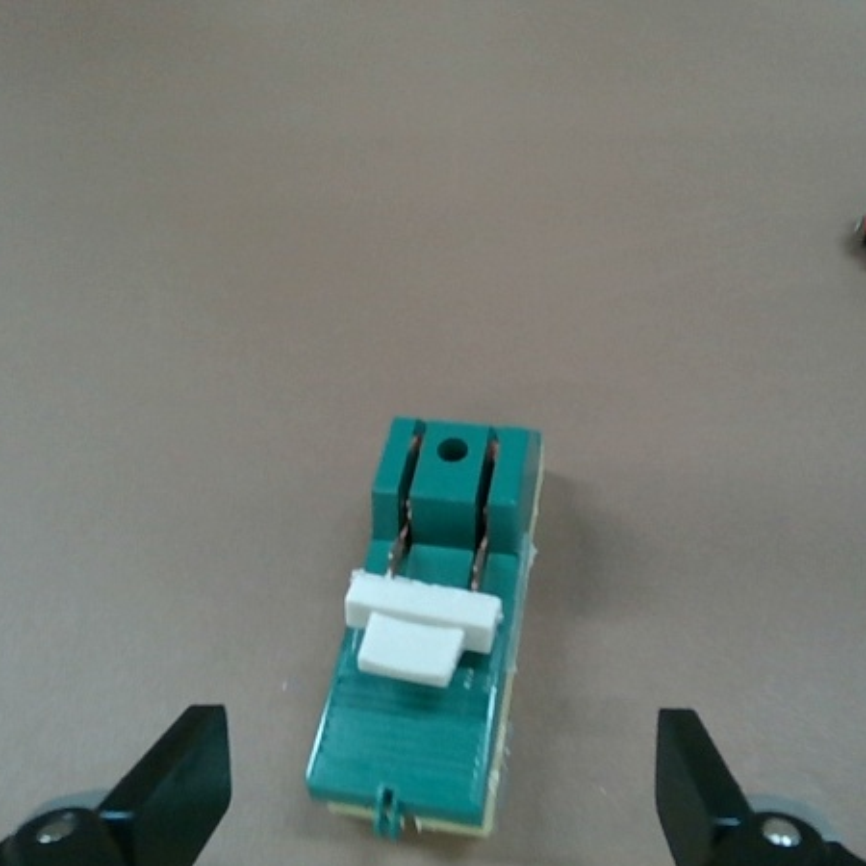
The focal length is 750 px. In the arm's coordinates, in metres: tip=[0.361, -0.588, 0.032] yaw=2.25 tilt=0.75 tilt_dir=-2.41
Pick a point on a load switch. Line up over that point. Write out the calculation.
Load switch: pixel (416, 713)
Going straight down, the gripper lands at: (448, 770)
Error right in the picture: about -0.009 m
Error up in the picture: about 0.013 m
Picture right, in the arm's axes = (cos(yaw), sin(yaw)) = (cos(2.25), sin(2.25)) = (-0.628, 0.778)
Picture up, in the arm's axes = (-sin(yaw), cos(yaw)) = (-0.778, -0.628)
Move = error right * picture right + error up * picture up = -0.009 * (-0.628, 0.778) + 0.013 * (-0.778, -0.628) = (-0.004, -0.015) m
Goal = tip + move = (0.361, -0.588) + (-0.004, -0.015) = (0.357, -0.603) m
Distance to move = sqrt((-0.004)^2 + (-0.015)^2) = 0.016 m
Already lined up (within 0.02 m)? 0.016 < 0.02, so yes
